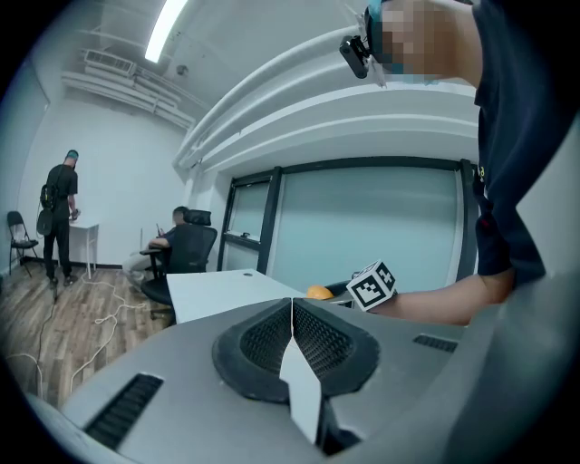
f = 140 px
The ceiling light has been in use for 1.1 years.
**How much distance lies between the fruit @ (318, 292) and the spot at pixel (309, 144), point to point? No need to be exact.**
41 inches.

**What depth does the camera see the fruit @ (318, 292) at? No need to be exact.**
14 inches.

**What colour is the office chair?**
The office chair is black.

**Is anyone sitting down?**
Yes, one person is.

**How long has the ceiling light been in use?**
1.1 years.

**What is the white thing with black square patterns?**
It is a cube with printed fiducial markers.

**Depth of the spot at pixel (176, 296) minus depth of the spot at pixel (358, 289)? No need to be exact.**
8 inches.

